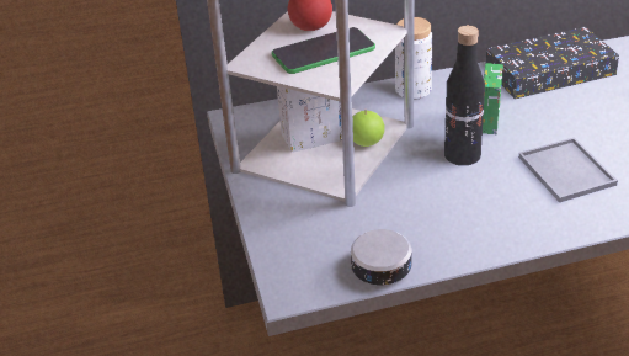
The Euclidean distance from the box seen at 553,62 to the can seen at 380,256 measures 0.6 m.
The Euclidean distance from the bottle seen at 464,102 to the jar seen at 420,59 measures 0.2 m.
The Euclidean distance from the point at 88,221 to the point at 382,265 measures 1.4 m.
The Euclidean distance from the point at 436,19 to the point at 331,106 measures 0.5 m.
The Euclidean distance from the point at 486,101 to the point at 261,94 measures 0.6 m.
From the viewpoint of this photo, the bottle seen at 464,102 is 1.4 m away.
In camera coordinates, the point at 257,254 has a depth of 1.3 m.
